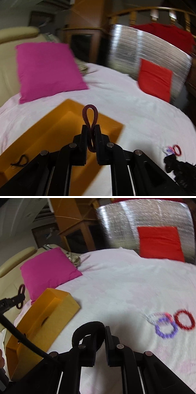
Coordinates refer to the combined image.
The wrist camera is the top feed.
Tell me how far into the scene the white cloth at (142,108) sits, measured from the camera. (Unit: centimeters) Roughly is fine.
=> 46
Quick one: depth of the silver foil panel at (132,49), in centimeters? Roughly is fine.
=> 86
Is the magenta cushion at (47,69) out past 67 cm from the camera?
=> Nope
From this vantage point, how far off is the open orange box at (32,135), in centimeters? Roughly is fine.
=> 19
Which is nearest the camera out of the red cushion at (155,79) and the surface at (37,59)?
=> surface at (37,59)
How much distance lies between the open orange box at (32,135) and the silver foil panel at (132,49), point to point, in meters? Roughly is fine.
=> 1.06
